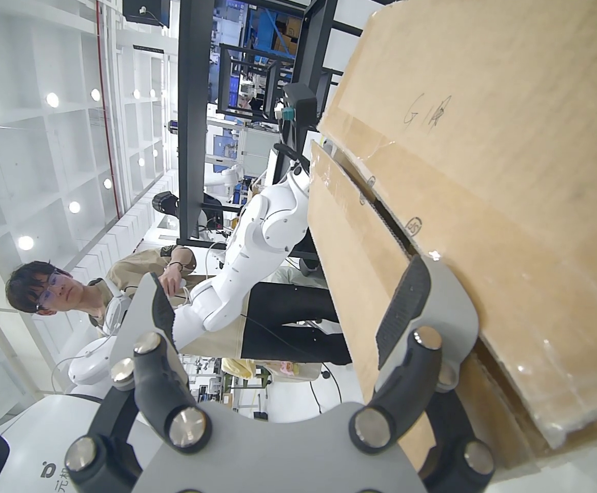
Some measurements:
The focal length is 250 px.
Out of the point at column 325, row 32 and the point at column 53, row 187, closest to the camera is the point at column 325, row 32.
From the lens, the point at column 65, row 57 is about 338.2cm away.
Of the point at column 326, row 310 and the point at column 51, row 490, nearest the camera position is the point at column 51, row 490.
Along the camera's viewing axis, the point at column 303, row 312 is 97.6cm out.
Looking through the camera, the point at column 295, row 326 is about 101.5cm away.
